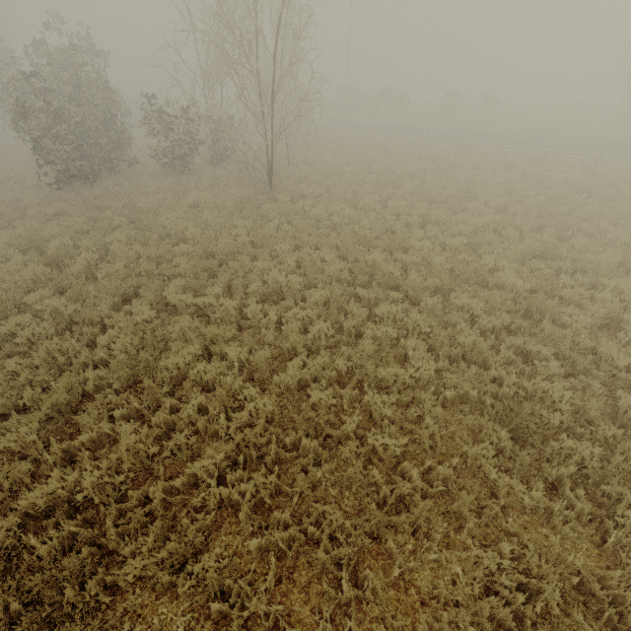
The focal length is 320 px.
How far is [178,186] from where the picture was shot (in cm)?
1563

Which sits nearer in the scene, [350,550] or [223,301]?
[350,550]

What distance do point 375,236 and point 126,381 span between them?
7.86m

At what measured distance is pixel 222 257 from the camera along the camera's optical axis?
970 cm

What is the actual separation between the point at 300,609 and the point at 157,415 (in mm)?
3357

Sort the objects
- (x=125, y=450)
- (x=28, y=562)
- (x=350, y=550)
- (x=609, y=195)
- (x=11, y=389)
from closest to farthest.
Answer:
(x=350, y=550)
(x=28, y=562)
(x=125, y=450)
(x=11, y=389)
(x=609, y=195)

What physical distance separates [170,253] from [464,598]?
10.3 metres

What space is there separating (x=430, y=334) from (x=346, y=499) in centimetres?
378

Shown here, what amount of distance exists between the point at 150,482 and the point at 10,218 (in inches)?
583

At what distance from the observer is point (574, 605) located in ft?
10.6

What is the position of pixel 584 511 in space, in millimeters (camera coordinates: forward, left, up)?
(3996, -3403, -2479)

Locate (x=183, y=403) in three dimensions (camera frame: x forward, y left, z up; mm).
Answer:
(5738, 2394, -1605)

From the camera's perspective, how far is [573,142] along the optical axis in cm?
2180

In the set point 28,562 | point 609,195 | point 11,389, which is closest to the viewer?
point 28,562

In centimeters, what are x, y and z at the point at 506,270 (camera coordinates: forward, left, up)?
(827, -500, 118)

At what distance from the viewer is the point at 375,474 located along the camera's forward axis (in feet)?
14.4

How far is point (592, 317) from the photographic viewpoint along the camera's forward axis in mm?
7039

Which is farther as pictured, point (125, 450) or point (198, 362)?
point (198, 362)

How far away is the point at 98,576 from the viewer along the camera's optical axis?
3.55 metres

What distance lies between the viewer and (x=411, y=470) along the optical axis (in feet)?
14.3

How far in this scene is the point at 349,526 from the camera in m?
3.81

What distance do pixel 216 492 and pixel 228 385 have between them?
175cm

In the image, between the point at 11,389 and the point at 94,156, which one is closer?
the point at 11,389
